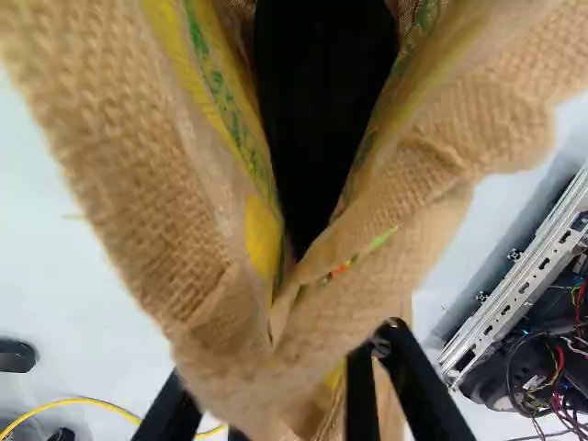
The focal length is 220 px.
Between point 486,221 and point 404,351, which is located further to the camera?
point 486,221

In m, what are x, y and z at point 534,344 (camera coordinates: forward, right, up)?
(0.358, 0.390, -0.194)

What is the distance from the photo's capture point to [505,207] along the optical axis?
39.1cm

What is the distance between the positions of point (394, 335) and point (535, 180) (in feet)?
1.512

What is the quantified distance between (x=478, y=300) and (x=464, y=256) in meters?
0.099

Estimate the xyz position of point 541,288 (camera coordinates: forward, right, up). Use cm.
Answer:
(35.6, 39.8, -9.9)

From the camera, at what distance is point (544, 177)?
37.2cm

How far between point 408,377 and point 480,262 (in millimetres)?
458

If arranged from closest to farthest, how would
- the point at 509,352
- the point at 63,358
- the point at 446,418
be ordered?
the point at 446,418
the point at 509,352
the point at 63,358

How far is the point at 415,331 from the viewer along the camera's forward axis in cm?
50.9

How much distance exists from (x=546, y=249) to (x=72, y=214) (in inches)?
30.27

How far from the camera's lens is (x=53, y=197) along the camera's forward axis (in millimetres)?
334

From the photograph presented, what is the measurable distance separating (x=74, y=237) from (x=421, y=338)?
0.726 meters

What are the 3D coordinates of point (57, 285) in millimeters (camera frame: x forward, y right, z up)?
(397, -458, -105)

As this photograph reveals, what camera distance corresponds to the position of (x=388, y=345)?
11.6cm

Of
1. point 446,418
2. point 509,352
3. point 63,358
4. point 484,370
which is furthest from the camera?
point 63,358

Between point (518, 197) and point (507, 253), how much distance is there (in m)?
0.115

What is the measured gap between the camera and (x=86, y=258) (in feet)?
1.245

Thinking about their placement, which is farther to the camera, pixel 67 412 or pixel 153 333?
pixel 67 412

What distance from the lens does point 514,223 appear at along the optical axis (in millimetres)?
406

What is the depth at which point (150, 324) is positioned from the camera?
0.448 m

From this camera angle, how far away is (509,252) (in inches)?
16.98

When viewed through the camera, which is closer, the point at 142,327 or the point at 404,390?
the point at 404,390
